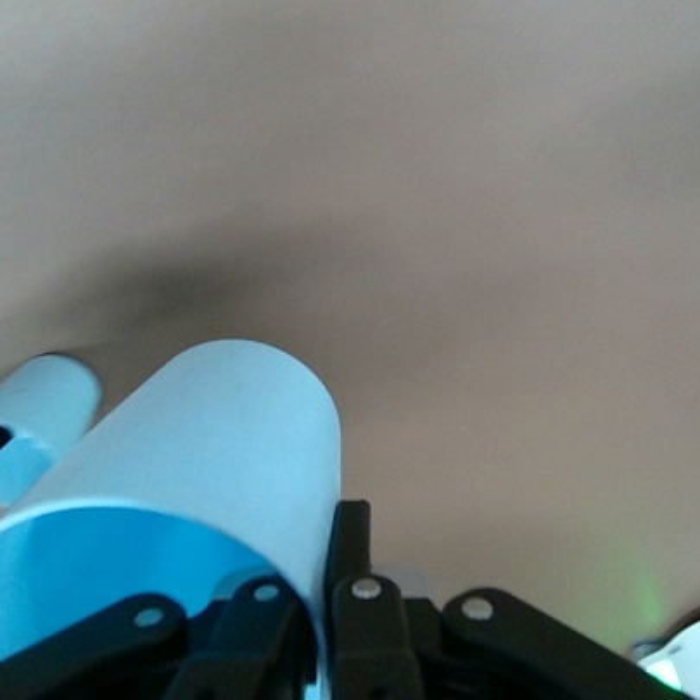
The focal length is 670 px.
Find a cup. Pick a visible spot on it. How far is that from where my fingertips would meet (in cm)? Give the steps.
Where the fingertips would meet: at (333, 531), depth ≈ 16.4 cm
Cup: at (184, 467), depth ≈ 13.2 cm
Ahead = object depth − fingertip depth = 13.2 − 16.4 = -3.2 cm
Right of the fingertips ≈ -2.7 cm
Down from the fingertips ≈ -2.4 cm
Distance = √(ahead² + right² + down²) = √((-3.2)² + (-2.7)² + (-2.4)²) = 4.8 cm
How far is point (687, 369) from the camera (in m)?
0.448
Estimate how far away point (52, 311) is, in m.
0.452
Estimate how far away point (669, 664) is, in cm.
57.1
